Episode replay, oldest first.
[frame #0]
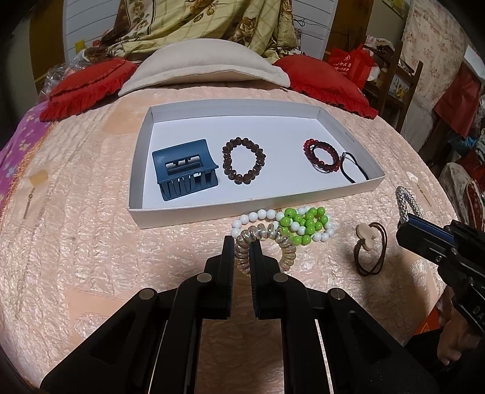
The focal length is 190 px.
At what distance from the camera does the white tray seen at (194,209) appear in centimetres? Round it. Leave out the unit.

15

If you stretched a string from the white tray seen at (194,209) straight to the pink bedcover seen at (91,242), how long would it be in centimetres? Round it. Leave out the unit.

12

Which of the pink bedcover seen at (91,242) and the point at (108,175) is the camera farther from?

point at (108,175)

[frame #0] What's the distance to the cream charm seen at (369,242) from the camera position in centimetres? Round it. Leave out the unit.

18

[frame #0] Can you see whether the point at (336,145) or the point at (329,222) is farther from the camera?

point at (336,145)

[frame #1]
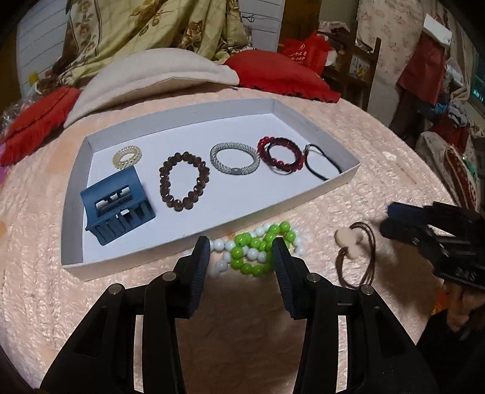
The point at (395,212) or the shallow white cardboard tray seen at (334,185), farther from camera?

shallow white cardboard tray seen at (334,185)

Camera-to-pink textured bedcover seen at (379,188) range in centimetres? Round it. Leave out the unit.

22

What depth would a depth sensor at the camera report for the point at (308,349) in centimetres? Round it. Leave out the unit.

4

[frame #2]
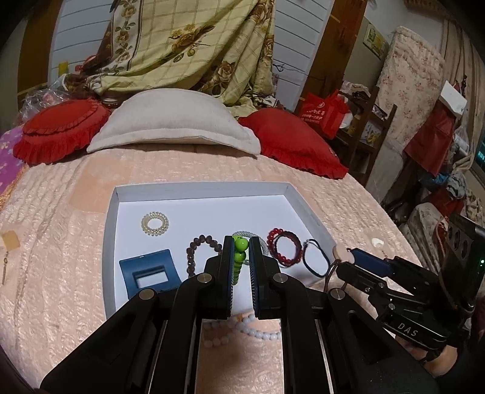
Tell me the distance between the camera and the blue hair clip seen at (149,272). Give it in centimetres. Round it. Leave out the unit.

19

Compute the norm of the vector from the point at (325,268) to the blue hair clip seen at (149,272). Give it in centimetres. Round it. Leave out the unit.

27

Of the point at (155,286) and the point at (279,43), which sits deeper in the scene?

point at (279,43)

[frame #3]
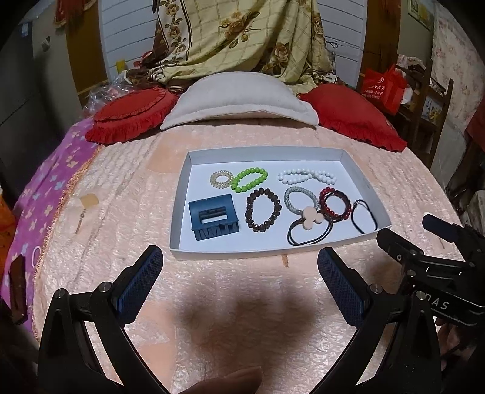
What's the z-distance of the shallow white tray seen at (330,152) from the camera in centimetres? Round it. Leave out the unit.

36

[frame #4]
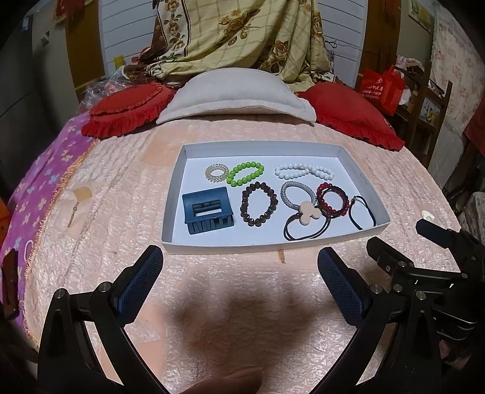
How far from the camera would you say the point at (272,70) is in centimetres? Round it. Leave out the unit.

85

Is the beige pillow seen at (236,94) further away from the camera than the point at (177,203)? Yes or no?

Yes

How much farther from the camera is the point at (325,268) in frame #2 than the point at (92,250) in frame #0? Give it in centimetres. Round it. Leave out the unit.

14

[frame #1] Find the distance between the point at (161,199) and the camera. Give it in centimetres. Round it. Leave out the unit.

17

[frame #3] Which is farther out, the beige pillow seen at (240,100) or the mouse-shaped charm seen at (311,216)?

beige pillow

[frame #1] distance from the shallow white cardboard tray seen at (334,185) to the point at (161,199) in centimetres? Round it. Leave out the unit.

19

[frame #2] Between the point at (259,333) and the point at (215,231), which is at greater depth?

point at (215,231)

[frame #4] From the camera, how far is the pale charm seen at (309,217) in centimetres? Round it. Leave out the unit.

26

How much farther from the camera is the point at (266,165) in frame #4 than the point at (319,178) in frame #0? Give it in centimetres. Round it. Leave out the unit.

11

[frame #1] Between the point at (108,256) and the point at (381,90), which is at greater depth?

point at (381,90)

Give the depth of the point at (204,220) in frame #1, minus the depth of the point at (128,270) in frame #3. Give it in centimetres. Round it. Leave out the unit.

9

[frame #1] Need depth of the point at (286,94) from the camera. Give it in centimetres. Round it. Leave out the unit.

44

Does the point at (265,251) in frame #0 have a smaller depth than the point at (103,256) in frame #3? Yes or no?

Yes

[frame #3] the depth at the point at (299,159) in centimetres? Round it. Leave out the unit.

37

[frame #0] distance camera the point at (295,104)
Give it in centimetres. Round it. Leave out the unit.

32

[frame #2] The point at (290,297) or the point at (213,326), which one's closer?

point at (290,297)

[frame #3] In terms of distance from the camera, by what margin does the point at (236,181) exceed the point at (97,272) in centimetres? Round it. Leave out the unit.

12

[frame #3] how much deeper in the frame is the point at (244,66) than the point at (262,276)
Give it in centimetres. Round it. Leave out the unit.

52

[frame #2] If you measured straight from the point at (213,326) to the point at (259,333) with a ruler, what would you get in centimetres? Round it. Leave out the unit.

5

